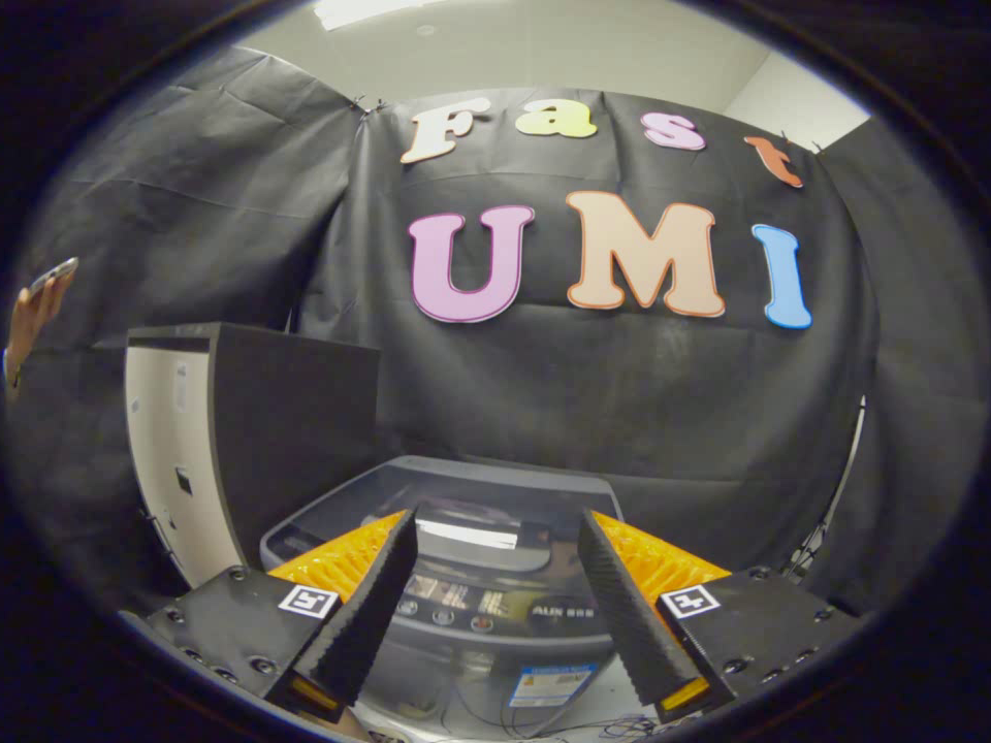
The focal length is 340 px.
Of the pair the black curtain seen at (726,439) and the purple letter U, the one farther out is the purple letter U.
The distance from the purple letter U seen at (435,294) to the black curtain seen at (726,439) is 0.706 m.
